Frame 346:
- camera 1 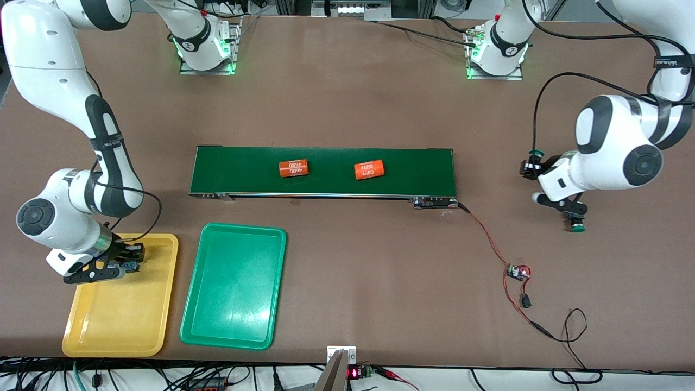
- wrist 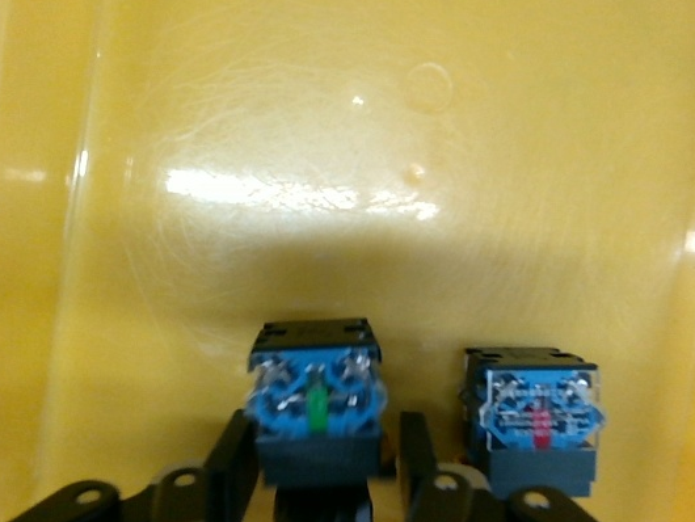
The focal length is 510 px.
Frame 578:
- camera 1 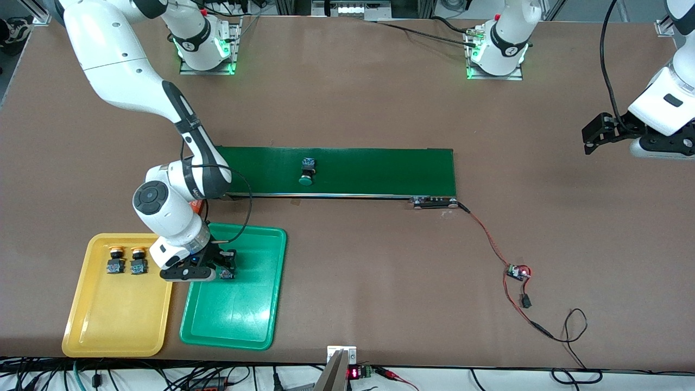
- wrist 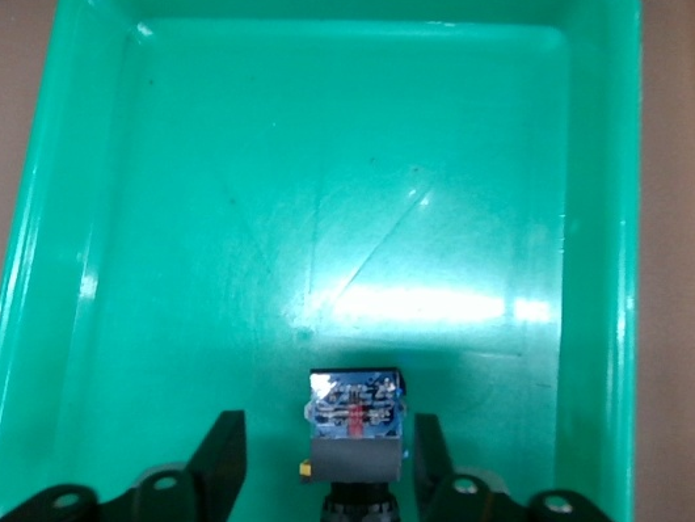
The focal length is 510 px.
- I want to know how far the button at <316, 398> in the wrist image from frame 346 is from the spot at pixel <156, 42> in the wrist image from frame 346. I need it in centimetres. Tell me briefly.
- It's about 12.3 cm.
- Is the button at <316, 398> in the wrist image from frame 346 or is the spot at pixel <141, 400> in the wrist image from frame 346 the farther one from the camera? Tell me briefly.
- Probably the spot at pixel <141, 400> in the wrist image from frame 346.
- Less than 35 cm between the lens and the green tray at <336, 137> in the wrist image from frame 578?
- Yes.
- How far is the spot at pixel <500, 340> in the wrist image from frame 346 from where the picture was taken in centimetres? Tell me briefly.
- Around 17.2 cm.
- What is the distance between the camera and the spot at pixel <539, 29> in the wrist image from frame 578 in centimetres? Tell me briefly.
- Around 22.6 cm.
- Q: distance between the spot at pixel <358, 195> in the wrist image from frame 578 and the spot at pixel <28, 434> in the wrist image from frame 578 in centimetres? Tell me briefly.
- ~17.2 cm
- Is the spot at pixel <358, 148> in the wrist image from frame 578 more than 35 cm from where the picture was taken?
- No.
